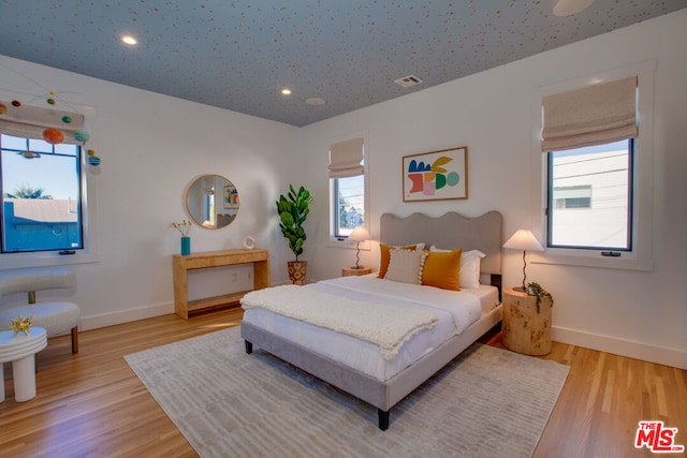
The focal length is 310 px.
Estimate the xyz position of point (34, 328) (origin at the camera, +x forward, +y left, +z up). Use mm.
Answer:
(2463, 2423, -784)

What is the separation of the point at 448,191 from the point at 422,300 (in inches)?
67.8

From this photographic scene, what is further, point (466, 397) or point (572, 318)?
point (572, 318)

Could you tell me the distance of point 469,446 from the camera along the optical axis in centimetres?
178

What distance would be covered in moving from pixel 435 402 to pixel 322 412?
79 centimetres

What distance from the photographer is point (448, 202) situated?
3938 millimetres

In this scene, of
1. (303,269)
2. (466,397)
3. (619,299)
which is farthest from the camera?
(303,269)

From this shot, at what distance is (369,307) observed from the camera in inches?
98.3

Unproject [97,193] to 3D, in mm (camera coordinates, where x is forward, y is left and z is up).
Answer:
(3719, 2921, 420)

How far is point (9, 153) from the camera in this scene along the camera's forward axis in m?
3.30

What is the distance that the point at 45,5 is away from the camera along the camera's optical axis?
2430 millimetres

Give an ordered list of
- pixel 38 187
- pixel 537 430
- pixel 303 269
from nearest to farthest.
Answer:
pixel 537 430
pixel 38 187
pixel 303 269

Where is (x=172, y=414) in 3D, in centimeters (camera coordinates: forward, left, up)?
(209, 114, -124)

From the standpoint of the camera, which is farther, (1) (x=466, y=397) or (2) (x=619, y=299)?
(2) (x=619, y=299)

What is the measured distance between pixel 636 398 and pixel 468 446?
1.42 meters

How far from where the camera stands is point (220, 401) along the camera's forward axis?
87.7 inches

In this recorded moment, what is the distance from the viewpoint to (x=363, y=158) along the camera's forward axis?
4.84 m

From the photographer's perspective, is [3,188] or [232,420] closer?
[232,420]

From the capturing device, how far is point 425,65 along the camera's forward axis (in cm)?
343

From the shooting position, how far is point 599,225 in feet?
9.85

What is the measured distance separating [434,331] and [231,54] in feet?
10.5

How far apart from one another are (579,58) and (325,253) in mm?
4147

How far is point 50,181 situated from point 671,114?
614cm
